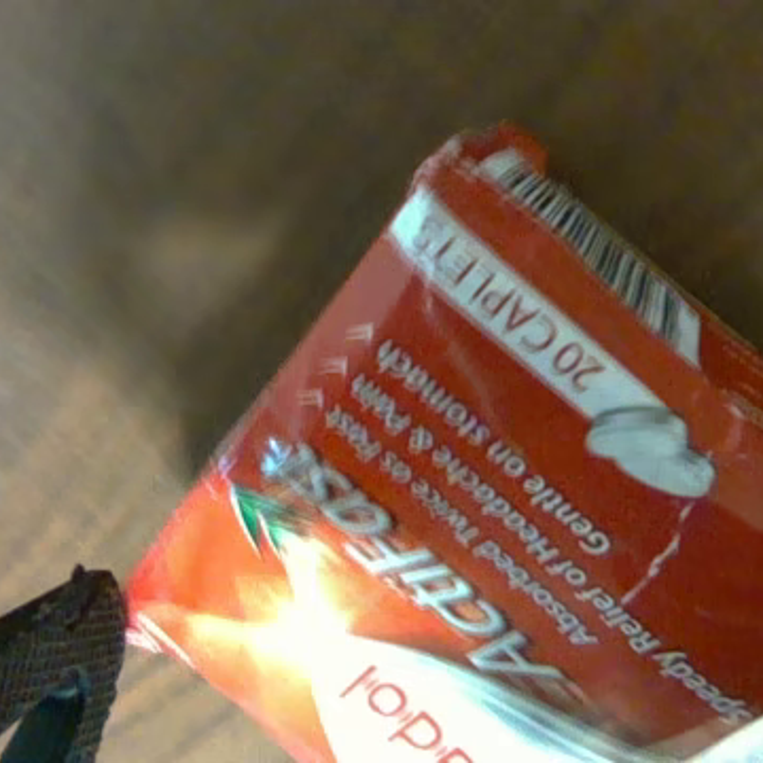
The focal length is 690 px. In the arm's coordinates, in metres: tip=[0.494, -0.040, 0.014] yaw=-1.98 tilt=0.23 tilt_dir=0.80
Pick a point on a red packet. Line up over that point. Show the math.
Red packet: at (539, 543)
Going straight down, the gripper lands at: (439, 631)
Error right in the image: about 0.014 m
Error up in the image: about 0.023 m
Image right, in the arm's axes = (cos(yaw), sin(yaw)) = (cos(-1.98), sin(-1.98)) = (-0.398, -0.917)
Image up, in the arm's axes = (-sin(yaw), cos(yaw)) = (0.917, -0.398)
Move = error right * image right + error up * image up = 0.014 * (-0.398, -0.917) + 0.023 * (0.917, -0.398) = (0.016, -0.022) m
New position = tip + move = (0.494, -0.040) + (0.016, -0.022) = (0.510, -0.062) m
Distance to move = sqrt(0.016^2 + (-0.022)^2) = 0.027 m
Already lined up (within 0.02 m)? 0.027 >= 0.02, so no
